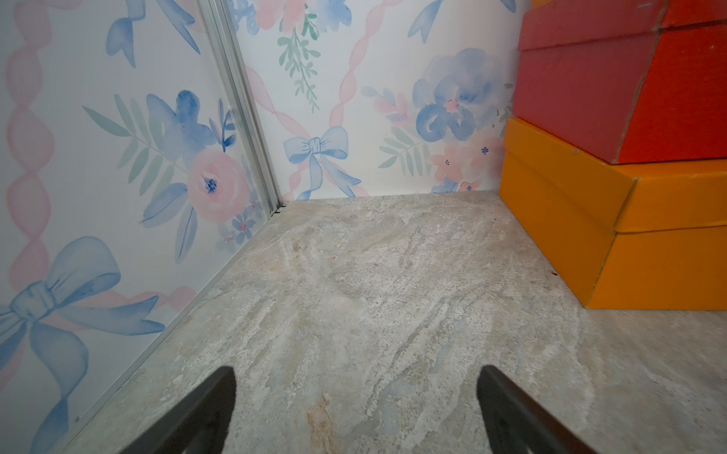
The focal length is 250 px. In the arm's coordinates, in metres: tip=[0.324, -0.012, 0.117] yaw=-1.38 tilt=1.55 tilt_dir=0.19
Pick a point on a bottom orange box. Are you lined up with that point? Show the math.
Bottom orange box: at (613, 220)
Going straight down, the gripper lands: below the image
Offset right in the image ≈ 0.190 m
Offset up in the image ≈ 0.111 m
Image right, in the arm's axes = (cos(yaw), sin(yaw)) = (cos(-1.38), sin(-1.38)) = (0.190, -0.982)
Image up, in the arm's axes = (-sin(yaw), cos(yaw)) = (0.982, 0.190)
Move = offset right × image right + offset up × image up = 0.190 × (0.190, -0.982) + 0.111 × (0.982, 0.190) = (0.145, -0.165) m
Goal = tip + move = (0.324, -0.012) + (0.145, -0.165) = (0.469, -0.177) m
Distance to move = √(0.145² + (-0.165)²) = 0.220 m
Lined up (within 0.02 m)? 0.220 ≥ 0.02, so no
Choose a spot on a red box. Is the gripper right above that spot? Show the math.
Red box: at (613, 82)
Going straight down, the gripper lands: below the image
Offset right in the image ≈ 0.198 m
Offset up in the image ≈ 0.151 m
Image right, in the arm's axes = (cos(yaw), sin(yaw)) = (cos(-1.38), sin(-1.38)) = (0.190, -0.982)
Image up, in the arm's axes = (-sin(yaw), cos(yaw)) = (0.982, 0.190)
Move = offset right × image right + offset up × image up = 0.198 × (0.190, -0.982) + 0.151 × (0.982, 0.190) = (0.186, -0.166) m
Goal = tip + move = (0.324, -0.012) + (0.186, -0.166) = (0.510, -0.178) m
Distance to move = √(0.186² + (-0.166)²) = 0.249 m
Lined up (within 0.02 m)? 0.249 ≥ 0.02, so no
